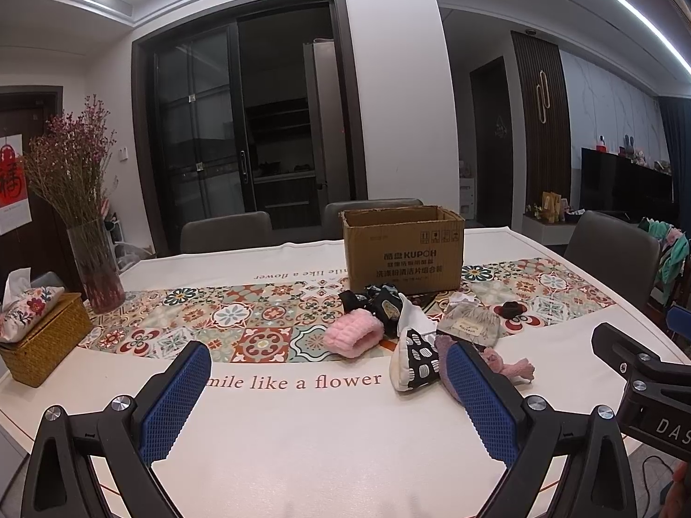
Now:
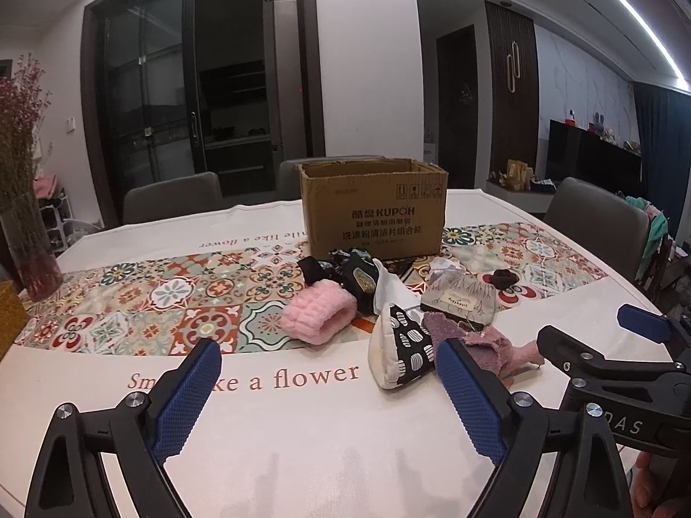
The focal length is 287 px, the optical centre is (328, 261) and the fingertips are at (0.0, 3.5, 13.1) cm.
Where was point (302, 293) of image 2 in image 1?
[341, 318]
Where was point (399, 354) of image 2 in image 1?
[410, 364]
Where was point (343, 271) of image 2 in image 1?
[375, 303]
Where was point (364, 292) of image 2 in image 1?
[390, 319]
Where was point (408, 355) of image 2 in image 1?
[417, 365]
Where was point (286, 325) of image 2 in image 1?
[327, 342]
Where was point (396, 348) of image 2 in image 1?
[408, 360]
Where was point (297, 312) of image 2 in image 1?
[336, 332]
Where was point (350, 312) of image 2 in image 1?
[378, 334]
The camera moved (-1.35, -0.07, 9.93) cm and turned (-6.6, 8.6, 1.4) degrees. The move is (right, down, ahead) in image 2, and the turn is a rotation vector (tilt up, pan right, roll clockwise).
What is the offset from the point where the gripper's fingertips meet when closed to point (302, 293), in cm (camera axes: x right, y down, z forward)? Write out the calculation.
Same point in image 1: (341, 318)
Lens distortion: small
Without the rotation = (341, 318) rotated by (6.6, -8.6, -1.4) degrees = (299, 285)
Parallax in y = 285 − 293 = -8 px, too small to triangulate
Depth ≈ 34.1 cm
Right of the camera = (x − centre x) × depth / focal length = (302 − 328) × 34.1 / 287 = -3.1 cm
Down from the camera = (y − centre y) × depth / focal length = (293 − 261) × 34.1 / 287 = 3.8 cm
Offset = (right, down, depth) − fingertips = (-3.1, 3.8, 34.1) − (0.0, 3.5, 13.1) = (-3.1, 0.3, 21.0) cm
Is that point where the fingertips would close? no
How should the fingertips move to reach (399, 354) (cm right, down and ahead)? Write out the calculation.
Same point in image 1: (410, 364)
Lens distortion: too large to triangulate
Depth ≈ 24.9 cm
Right of the camera ≈ 6.6 cm
Down from the camera ≈ 8.5 cm
Offset = (right, down, depth) − fingertips = (6.6, 8.5, 24.9) − (0.0, 3.5, 13.1) = (6.6, 5.0, 11.8) cm
Is that point where the fingertips would close? no
